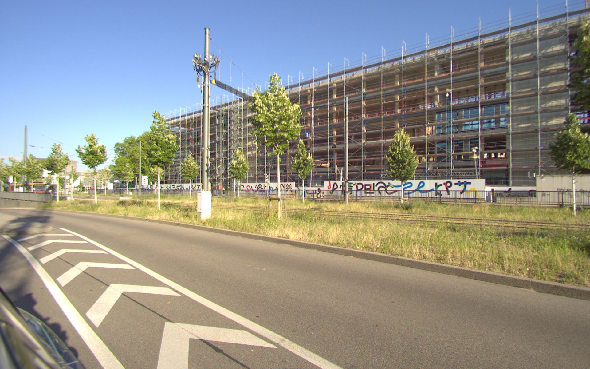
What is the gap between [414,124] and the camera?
49.2 meters

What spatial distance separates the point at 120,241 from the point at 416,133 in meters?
47.7

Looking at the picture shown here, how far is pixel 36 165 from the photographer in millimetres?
37757

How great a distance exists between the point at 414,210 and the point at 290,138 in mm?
11805

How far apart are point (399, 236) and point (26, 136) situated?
166 ft

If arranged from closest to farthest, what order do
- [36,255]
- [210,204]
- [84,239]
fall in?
1. [36,255]
2. [84,239]
3. [210,204]

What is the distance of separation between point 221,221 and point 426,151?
43.1 meters

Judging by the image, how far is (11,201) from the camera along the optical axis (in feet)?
131

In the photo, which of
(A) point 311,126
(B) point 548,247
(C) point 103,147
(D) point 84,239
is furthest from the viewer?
(A) point 311,126

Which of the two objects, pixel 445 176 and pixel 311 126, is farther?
pixel 311 126

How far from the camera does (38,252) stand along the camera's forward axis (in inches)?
287

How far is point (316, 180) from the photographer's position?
53.4 m

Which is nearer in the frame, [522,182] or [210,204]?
[210,204]

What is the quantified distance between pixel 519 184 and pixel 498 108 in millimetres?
9319

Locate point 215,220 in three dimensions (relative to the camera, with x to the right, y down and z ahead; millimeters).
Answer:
(-3125, 1492, 12731)

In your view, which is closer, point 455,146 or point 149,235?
point 149,235

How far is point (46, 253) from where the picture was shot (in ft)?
23.8

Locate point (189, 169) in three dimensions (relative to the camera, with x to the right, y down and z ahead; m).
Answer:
(-14.04, -1.90, 42.70)

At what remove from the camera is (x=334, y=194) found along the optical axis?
43638 millimetres

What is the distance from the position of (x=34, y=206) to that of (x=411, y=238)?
3778 centimetres

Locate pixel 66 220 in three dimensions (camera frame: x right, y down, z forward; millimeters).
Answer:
(-11619, 1881, 15934)

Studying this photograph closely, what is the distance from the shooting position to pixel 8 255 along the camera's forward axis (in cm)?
709

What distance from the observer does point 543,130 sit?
1336 inches
